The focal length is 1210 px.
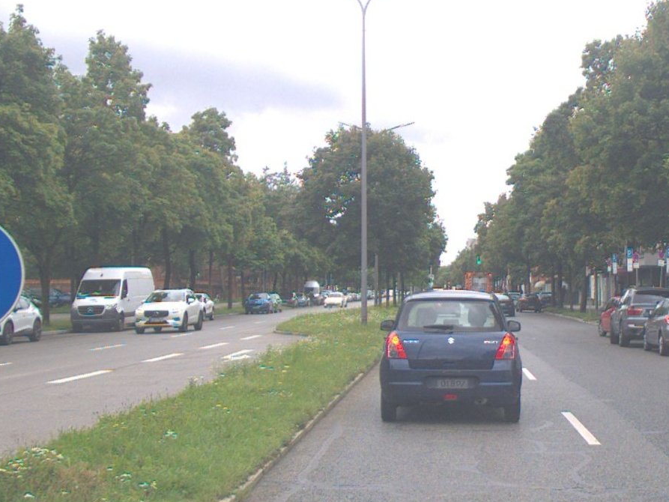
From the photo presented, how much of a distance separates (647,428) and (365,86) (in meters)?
23.7

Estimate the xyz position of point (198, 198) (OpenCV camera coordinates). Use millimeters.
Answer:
(-7872, -2879, 72002)

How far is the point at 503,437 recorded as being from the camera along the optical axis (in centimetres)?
1276

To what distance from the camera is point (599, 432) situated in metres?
13.4

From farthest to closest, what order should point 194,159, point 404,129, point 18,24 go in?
point 194,159, point 404,129, point 18,24

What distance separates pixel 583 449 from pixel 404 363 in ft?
7.97

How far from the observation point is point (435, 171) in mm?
58381

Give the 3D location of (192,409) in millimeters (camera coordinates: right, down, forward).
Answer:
(-1449, 1550, 12575)

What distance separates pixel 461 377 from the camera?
13.3 m

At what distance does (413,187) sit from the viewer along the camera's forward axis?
185 ft

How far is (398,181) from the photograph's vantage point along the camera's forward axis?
56.2 meters

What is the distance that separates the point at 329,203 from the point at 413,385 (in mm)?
43853

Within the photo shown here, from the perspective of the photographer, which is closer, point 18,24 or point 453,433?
point 453,433

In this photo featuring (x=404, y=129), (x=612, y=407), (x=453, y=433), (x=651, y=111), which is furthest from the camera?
(x=404, y=129)

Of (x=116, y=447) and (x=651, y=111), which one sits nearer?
(x=116, y=447)

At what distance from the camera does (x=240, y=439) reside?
10.5 m

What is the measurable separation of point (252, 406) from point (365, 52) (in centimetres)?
2436

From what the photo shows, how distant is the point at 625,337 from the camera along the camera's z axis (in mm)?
35477

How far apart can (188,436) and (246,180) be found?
232 feet

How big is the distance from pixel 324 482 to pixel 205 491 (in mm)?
1622

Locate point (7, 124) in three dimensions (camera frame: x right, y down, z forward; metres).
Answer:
(-10.06, -3.74, 38.79)

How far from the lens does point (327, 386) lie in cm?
1646

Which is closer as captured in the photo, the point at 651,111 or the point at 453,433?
the point at 453,433
